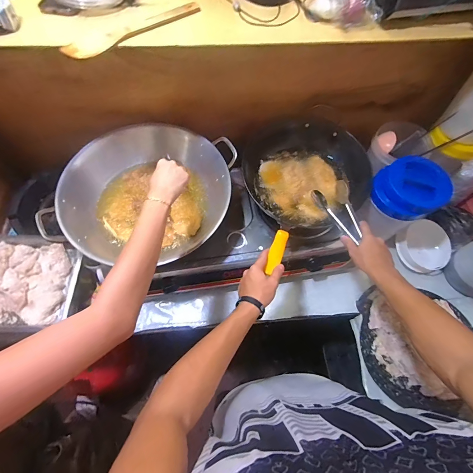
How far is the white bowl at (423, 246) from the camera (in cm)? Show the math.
Edge pixels: (395, 245), (451, 246)
Real size ≈ 17.2 cm
Size in pixels = sqrt((451 - 395)^2 + (246 - 245)^2) = 56 px
Focal length ≈ 280 px
Depth = focal length * real size / size in pixels = 280 * 17.2 / 56 = 86.0 cm
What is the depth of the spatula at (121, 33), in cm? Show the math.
Edge pixels: (66, 55), (198, 4)
Real size ≈ 27.3 cm
Size in pixels = sqrt((198 - 66)^2 + (55 - 4)^2) = 142 px
Depth = focal length * real size / size in pixels = 280 * 27.3 / 142 = 53.8 cm
